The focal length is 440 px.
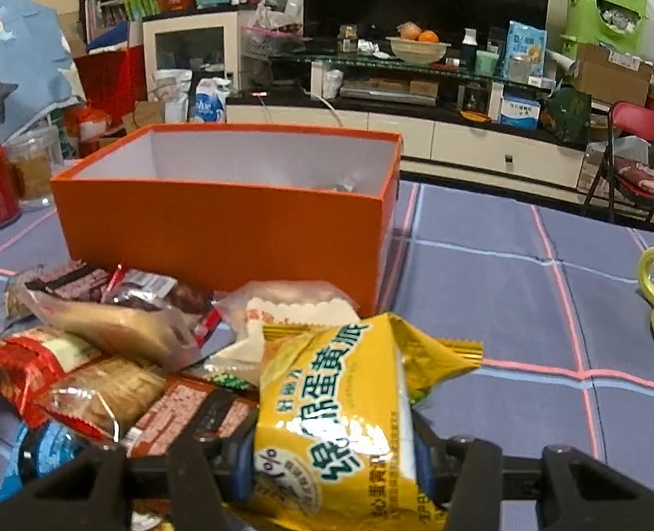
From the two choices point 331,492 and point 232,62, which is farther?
point 232,62

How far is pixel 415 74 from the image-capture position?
1590 mm

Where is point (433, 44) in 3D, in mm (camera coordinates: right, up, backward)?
(390, 844, -1488)

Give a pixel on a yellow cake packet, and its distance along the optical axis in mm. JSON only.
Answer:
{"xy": [338, 427], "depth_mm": 107}

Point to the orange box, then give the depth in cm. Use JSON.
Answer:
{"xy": [226, 226], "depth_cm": 31.3}

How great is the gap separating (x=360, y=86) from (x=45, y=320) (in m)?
1.60

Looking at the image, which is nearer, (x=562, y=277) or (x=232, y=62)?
(x=562, y=277)

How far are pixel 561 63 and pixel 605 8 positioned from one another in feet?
1.16

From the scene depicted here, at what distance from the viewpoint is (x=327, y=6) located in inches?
66.57

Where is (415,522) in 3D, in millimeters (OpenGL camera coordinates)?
(23, -66, -98)

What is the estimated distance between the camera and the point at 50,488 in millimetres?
63

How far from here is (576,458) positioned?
0.244 feet

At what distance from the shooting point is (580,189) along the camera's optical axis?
146.5cm

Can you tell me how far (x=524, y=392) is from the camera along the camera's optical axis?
0.27 meters

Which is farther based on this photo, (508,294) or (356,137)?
(356,137)

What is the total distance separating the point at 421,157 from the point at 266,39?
0.82m

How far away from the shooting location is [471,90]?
62.31 inches

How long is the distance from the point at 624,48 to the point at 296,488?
81.38 inches

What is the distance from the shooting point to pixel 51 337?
0.25 metres
